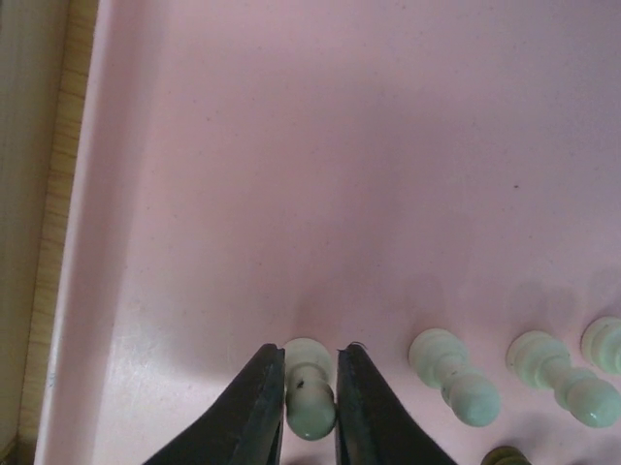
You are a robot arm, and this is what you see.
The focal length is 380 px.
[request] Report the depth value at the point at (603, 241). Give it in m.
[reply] 0.110
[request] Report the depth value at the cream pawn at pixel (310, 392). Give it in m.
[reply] 0.085
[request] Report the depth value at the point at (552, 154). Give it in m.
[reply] 0.104
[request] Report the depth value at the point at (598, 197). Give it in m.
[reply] 0.107
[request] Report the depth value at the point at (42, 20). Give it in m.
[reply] 0.081
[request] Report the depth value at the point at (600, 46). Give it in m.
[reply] 0.099
